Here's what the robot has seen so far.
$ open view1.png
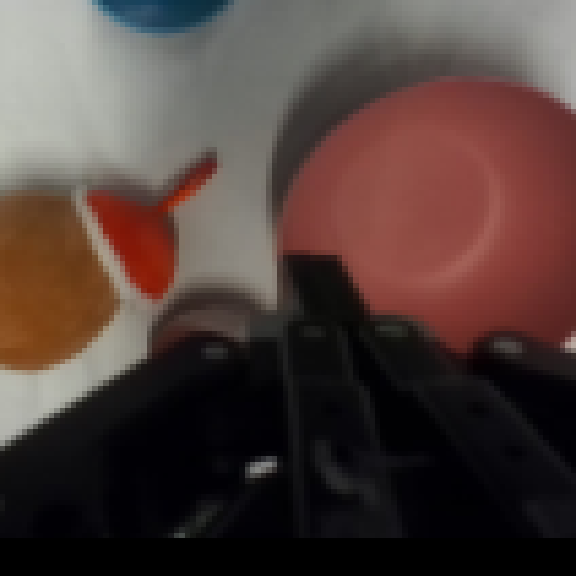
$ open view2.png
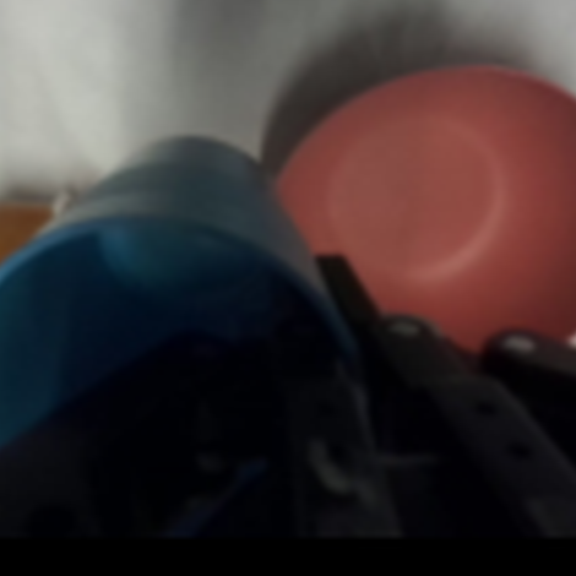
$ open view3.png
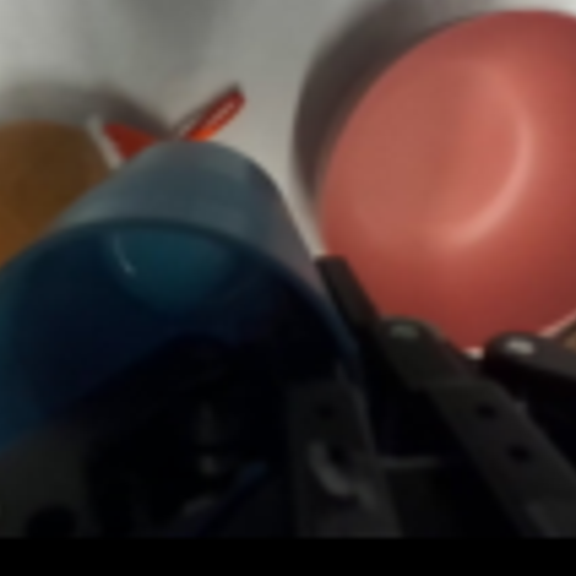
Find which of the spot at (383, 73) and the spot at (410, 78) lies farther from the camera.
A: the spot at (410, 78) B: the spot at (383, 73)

A

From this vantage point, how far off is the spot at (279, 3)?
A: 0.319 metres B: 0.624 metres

A

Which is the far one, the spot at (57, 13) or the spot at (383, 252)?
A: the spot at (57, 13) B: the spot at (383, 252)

B

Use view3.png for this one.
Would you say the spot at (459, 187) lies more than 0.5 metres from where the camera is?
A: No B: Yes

A

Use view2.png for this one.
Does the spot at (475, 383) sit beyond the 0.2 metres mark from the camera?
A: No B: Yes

A

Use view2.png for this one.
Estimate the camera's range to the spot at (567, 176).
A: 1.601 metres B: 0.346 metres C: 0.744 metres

B

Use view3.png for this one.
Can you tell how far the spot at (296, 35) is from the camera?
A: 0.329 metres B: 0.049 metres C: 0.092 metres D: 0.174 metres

A

